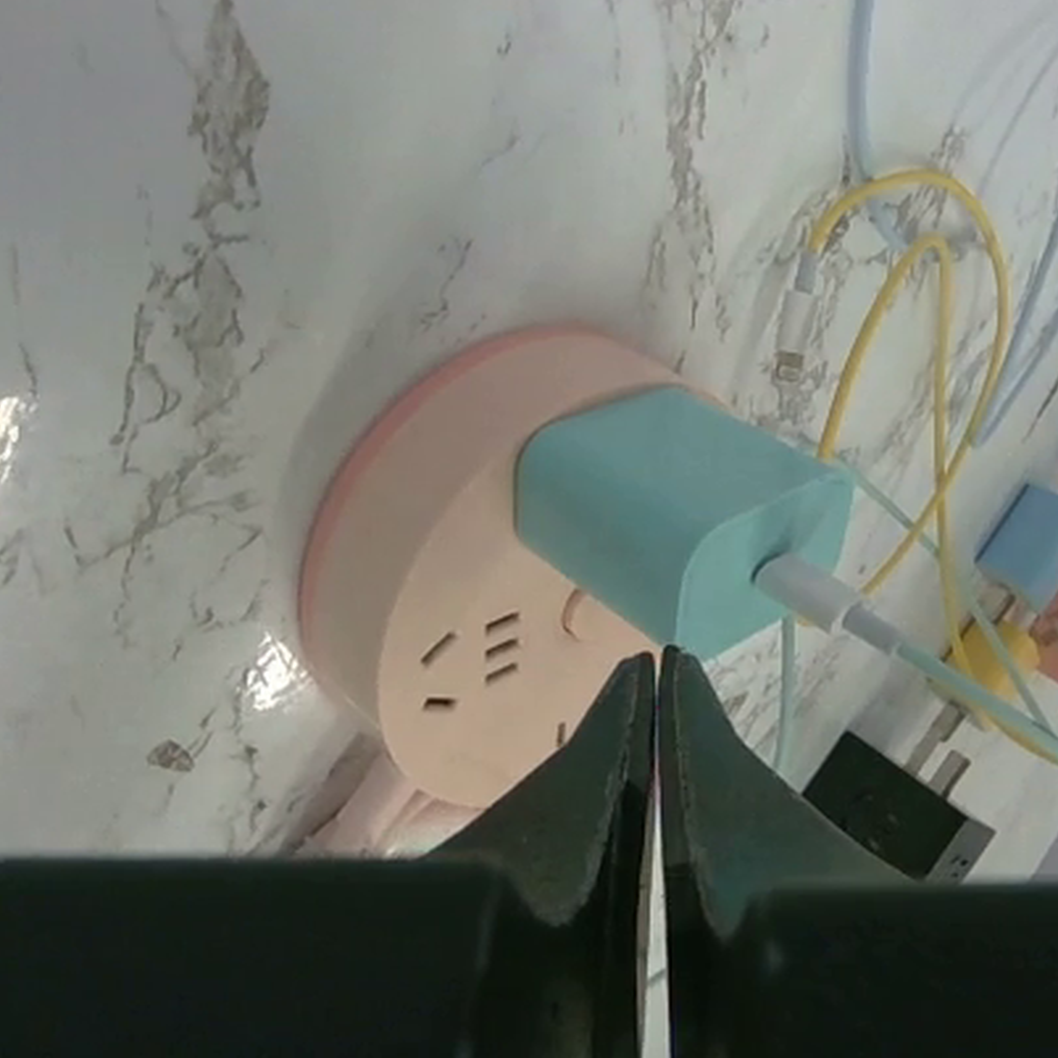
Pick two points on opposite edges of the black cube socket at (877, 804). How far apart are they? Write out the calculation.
Physical size: about 7.3 cm
Edges: (821, 765), (970, 868)
Size in the image = sqrt((970 - 821)^2 + (868 - 765)^2) = 181 px
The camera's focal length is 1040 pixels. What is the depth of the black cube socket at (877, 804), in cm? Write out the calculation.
Depth = focal length * physical size / size in the image = 1040 * 7.3 / 181 = 41.9 cm
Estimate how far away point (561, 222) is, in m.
0.199
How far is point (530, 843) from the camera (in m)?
0.079
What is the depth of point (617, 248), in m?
0.213
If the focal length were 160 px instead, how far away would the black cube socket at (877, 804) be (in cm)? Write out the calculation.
Depth = focal length * physical size / size in the image = 160 * 7.3 / 181 = 6.5 cm
